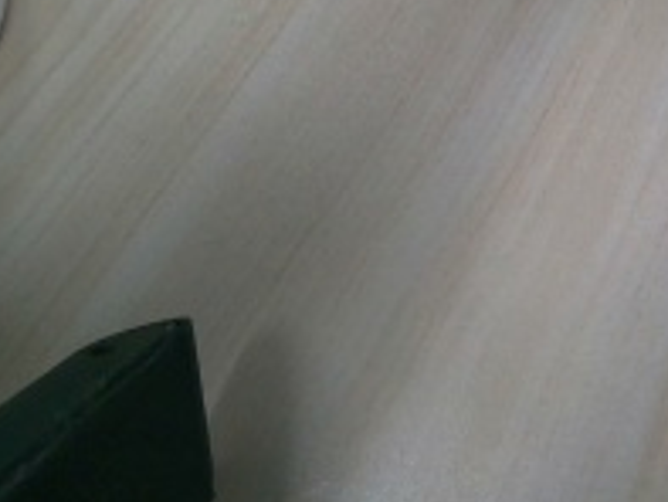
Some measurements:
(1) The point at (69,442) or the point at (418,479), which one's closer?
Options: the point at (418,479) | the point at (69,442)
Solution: the point at (69,442)
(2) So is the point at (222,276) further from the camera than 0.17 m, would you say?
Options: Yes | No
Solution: No
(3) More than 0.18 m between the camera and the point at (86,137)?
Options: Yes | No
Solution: No
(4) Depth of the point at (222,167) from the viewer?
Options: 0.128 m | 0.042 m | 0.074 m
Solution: 0.128 m
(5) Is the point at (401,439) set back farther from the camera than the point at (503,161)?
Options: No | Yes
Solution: No
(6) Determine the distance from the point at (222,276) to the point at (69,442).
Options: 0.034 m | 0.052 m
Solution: 0.052 m
